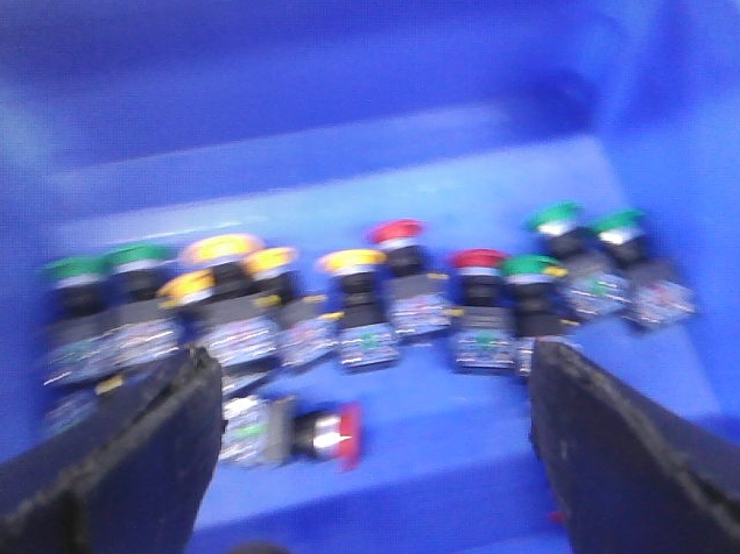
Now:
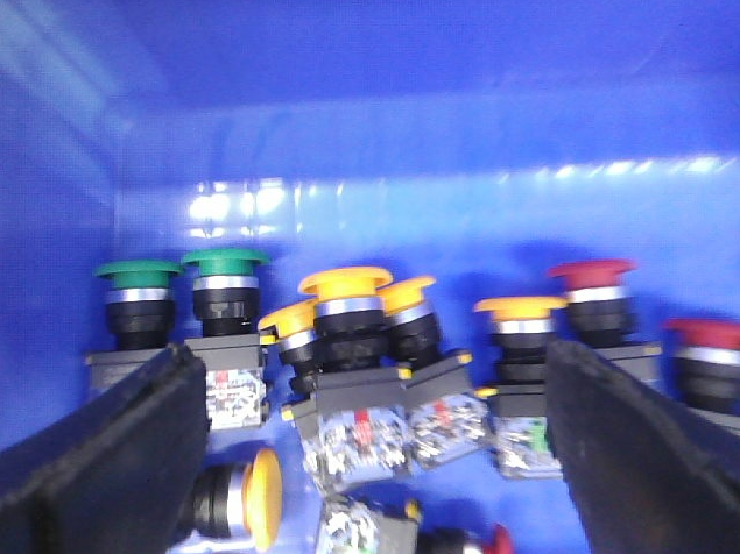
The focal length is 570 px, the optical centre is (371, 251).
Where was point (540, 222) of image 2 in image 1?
[365, 210]
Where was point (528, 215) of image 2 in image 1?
[357, 206]
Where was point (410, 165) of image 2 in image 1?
[271, 183]
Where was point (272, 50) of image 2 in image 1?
[160, 109]
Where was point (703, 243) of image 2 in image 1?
[473, 210]
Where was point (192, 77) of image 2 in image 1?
[105, 134]
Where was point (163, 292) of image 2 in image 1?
[94, 277]
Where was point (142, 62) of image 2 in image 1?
[68, 125]
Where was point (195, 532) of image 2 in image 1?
hidden
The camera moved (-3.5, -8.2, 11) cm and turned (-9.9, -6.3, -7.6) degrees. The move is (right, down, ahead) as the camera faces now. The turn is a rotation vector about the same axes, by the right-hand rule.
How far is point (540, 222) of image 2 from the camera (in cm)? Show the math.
Same point in image 1: (365, 210)
Lens distortion: small
Without the rotation = (365, 210) rotated by (9.9, 6.3, 7.6) degrees = (441, 112)
Disparity in y = 112 - 222 = -110 px
Pixels from centre = 112 - 251 = -139 px
Depth = (focal length * move down - pixels from centre * move ahead) / disparity = (570 * (-8.2) - (-139) * 11) / (-110) = (-4674 - (-1529)) / (-110) = -3145 / (-110) = 28.6 cm
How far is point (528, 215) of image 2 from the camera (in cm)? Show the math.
Same point in image 1: (357, 206)
Lens distortion: small
Without the rotation = (357, 206) rotated by (9.9, 6.3, 7.6) degrees = (433, 107)
Disparity in y = 107 - 215 = -108 px
Pixels from centre = 107 - 251 = -144 px
Depth = (focal length * move down - pixels from centre * move ahead) / disparity = (570 * (-8.2) - (-144) * 11) / (-108) = (-4674 - (-1584)) / (-108) = -3090 / (-108) = 28.6 cm
